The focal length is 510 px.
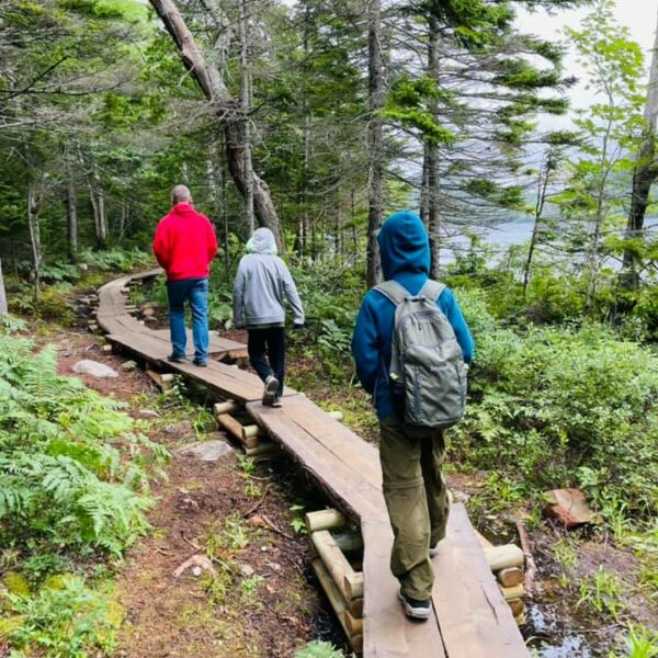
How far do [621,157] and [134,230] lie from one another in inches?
965

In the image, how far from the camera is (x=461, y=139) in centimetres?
955

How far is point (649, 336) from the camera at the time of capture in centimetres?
981

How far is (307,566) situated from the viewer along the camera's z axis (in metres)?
3.91

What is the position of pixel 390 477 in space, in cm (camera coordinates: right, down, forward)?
(34, 83, 282)

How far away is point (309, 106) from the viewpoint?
1241 cm

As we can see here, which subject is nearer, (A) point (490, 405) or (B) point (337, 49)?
(A) point (490, 405)

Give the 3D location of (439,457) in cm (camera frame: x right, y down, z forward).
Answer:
(64, 75, 296)

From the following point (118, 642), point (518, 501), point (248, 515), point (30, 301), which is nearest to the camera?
point (118, 642)

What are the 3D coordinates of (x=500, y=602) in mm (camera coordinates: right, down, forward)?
(998, 1590, 2945)

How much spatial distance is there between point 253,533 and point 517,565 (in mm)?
2028

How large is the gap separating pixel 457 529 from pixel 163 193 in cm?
1897

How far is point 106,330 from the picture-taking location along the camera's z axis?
1038 centimetres

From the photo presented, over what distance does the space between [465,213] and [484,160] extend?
1247 millimetres

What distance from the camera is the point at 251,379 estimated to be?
6.83 metres

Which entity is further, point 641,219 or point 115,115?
point 115,115

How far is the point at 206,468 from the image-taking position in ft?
16.8

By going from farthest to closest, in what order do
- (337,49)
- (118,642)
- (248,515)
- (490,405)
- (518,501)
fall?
(337,49)
(490,405)
(518,501)
(248,515)
(118,642)

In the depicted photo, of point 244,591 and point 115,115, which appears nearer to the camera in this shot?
point 244,591

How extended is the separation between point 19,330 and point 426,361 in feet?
32.0

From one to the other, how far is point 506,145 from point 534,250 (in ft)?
12.0

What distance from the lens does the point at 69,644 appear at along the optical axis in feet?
8.51

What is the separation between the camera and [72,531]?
334 centimetres
